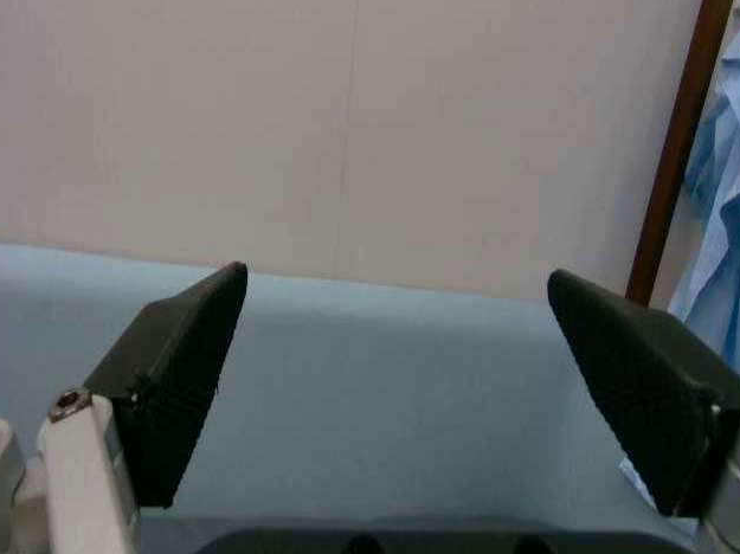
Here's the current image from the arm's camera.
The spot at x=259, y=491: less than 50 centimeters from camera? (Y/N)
N

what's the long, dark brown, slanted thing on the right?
It's a narrow brown post or strip that looks like wood.

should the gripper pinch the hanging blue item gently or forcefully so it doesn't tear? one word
Gently

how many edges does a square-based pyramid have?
Eight edges

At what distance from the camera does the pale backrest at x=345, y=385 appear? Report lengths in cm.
I'd say 80.4 centimeters.

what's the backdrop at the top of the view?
It's a plain, pale wall with a faint vertical seam.

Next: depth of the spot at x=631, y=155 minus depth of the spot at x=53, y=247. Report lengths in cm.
It's 13.2 centimeters deeper.

